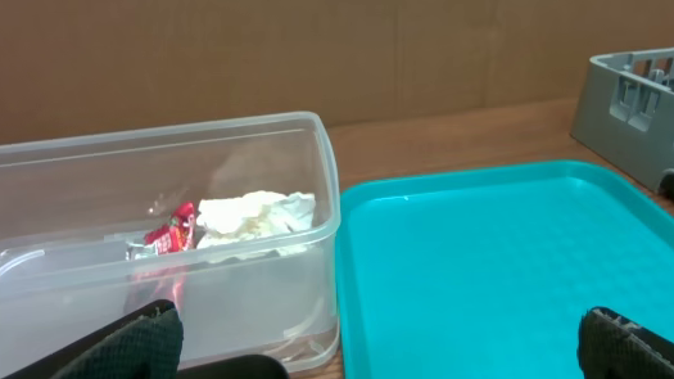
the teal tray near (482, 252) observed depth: 364 millimeters
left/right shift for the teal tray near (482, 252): right 87 millimeters
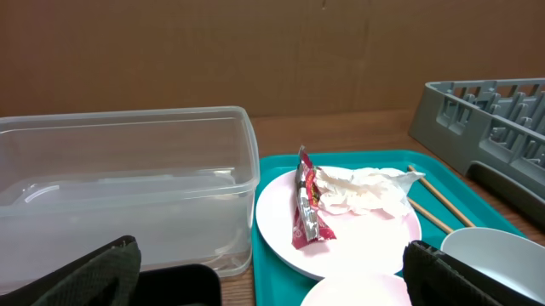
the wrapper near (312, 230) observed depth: 286 millimeters
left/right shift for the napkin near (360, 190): right 109 millimeters
